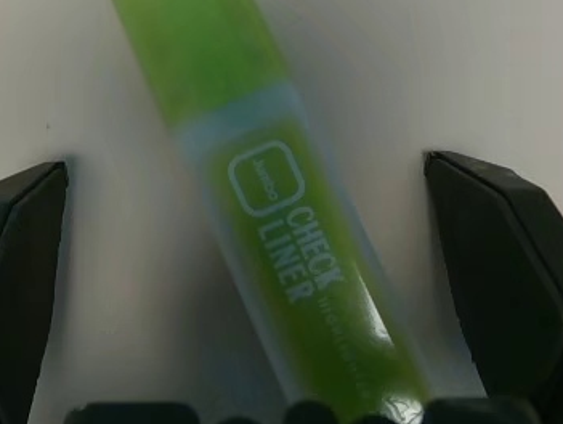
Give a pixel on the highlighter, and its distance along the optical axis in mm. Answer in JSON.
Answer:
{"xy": [268, 212], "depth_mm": 115}

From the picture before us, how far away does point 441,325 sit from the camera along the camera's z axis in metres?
0.121

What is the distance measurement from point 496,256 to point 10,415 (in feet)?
0.242

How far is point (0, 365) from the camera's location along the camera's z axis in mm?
83

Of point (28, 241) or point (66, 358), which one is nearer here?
point (28, 241)

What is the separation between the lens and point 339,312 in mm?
113

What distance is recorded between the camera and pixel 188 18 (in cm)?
11.8

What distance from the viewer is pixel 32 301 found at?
0.325 ft

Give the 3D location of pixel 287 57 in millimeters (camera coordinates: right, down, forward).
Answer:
(1, -30, 123)

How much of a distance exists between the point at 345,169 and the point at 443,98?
0.074ft

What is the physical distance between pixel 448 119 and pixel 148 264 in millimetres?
63

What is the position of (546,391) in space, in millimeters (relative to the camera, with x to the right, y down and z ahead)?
(33, 23, 88)

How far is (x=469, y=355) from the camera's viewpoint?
0.395ft

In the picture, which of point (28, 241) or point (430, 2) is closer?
point (28, 241)

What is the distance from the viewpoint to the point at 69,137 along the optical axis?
0.403 feet

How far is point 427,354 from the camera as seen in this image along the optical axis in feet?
0.395

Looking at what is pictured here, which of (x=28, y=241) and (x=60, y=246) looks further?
(x=60, y=246)

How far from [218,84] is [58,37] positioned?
3.7cm
